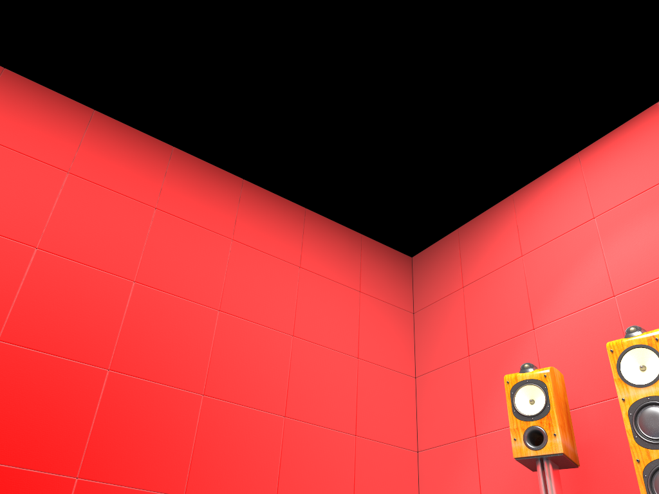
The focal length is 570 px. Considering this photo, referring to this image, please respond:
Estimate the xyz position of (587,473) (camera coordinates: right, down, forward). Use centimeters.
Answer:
(121, 107, 268)

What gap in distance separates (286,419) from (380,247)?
5.28 ft

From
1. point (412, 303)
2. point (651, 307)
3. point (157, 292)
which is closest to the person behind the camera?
point (651, 307)

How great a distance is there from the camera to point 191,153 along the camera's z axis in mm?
3692

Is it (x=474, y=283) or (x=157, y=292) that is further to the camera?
(x=474, y=283)

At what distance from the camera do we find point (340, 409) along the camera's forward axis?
11.4ft

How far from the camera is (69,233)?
9.73ft

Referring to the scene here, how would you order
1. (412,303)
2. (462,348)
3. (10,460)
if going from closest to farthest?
(10,460) → (462,348) → (412,303)

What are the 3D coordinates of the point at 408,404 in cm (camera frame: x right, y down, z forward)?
(53, 105, 380)

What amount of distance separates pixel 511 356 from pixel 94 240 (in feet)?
7.93

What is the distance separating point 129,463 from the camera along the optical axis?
2.64 meters

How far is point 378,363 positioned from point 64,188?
2.19 meters

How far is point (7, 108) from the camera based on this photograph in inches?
121

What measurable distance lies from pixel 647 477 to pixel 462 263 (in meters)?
2.17

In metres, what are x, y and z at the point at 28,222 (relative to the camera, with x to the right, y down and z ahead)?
(-1.51, -0.12, 2.87)

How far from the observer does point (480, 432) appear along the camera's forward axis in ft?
10.8

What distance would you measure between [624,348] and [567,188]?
1498 millimetres

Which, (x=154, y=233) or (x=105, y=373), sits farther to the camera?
(x=154, y=233)

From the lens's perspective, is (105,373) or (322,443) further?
(322,443)

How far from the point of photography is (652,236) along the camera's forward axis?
2.85 meters

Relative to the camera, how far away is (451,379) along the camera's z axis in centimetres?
365

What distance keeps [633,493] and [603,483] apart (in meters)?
0.14

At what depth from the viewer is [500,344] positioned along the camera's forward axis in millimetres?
3416
